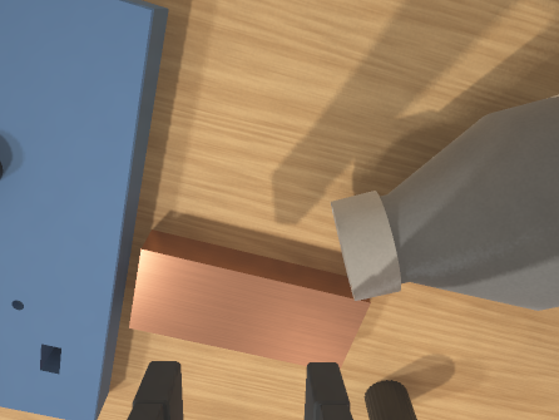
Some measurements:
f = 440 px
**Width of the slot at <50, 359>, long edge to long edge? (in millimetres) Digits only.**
7

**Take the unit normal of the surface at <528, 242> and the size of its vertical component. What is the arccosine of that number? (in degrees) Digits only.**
28

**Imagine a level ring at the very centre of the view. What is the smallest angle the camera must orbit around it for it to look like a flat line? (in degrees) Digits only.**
66

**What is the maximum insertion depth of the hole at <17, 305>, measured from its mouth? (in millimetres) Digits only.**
3

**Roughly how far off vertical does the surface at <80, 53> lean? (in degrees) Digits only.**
90

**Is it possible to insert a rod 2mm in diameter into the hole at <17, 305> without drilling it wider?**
yes

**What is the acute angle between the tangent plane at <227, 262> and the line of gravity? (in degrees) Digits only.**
1

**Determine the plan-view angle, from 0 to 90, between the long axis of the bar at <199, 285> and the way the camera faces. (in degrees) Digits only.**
73

